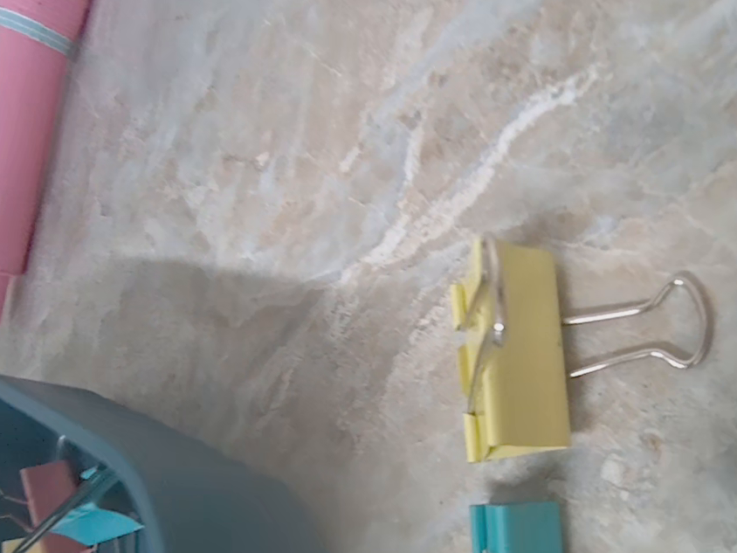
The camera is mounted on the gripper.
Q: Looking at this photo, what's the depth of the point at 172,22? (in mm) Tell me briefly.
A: In this image, the depth of the point at 172,22 is roughly 360mm.
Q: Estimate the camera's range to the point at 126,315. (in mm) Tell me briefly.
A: The depth of the point at 126,315 is 339mm.
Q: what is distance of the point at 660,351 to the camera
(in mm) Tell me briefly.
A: The point at 660,351 is at a depth of 133mm.
